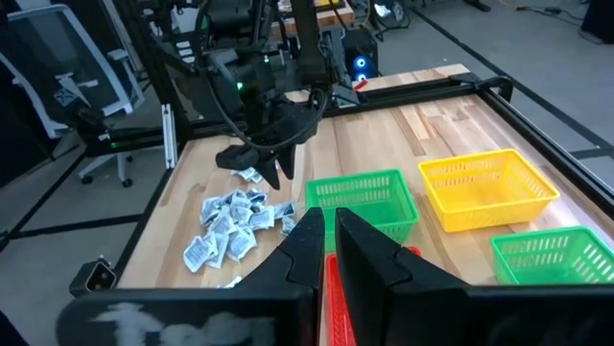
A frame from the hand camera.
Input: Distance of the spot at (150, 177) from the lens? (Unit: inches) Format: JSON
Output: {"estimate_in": 82.7}
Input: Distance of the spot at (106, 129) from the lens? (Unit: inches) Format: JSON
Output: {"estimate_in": 31.2}
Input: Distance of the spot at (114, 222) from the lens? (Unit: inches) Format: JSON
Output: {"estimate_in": 70.7}
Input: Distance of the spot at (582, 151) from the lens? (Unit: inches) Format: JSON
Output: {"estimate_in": 64.9}
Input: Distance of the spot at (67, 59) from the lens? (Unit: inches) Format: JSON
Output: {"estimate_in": 64.8}
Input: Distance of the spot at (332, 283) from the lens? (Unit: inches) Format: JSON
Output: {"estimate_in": 15.5}
